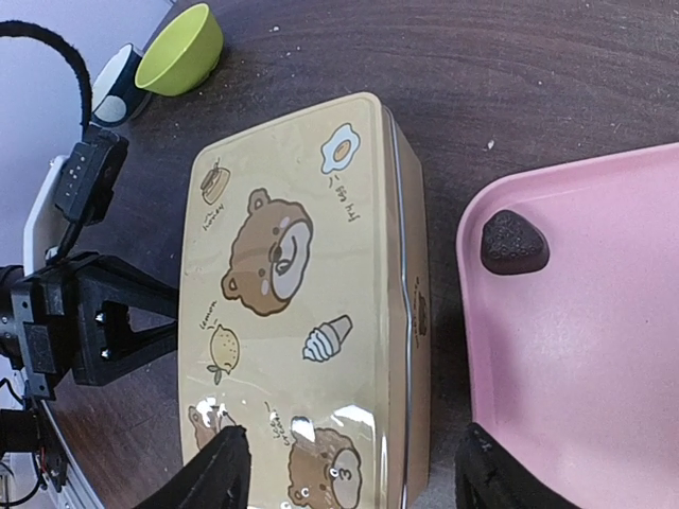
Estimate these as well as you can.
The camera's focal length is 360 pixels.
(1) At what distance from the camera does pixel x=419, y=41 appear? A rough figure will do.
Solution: The depth is 22 cm.
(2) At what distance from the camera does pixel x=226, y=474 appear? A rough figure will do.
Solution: The depth is 8 cm.
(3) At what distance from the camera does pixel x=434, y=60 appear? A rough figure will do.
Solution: The depth is 21 cm.
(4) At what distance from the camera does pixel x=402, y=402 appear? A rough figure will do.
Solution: The depth is 12 cm.
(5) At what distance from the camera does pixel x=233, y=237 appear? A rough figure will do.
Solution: The depth is 16 cm.
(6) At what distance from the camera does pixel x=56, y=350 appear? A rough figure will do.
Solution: The depth is 14 cm.
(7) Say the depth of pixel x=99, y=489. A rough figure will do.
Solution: Estimated at 26 cm.
